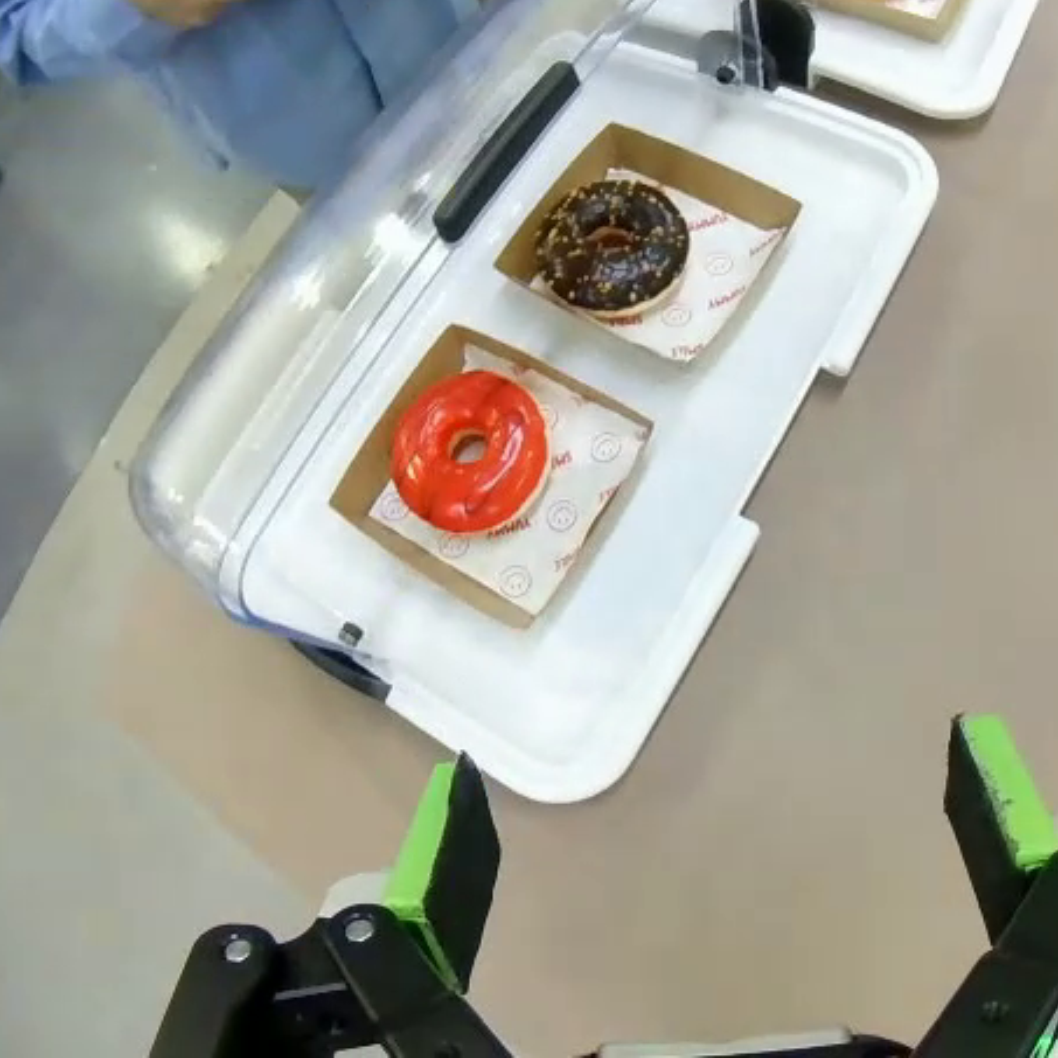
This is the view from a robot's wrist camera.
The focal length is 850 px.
Input: Turn this picture through a half turn: is the cardboard box at (365,479) then on the right or left of it?
Output: right
Input: If this image loads line by line from the bottom up, which of the chocolate donut at (613,241) or the red-glazed donut at (484,496) appears on screen first?
Output: the red-glazed donut
Input: Which side border of the image, left or right, has more space between it and the cardboard box at (365,479)?
Output: right
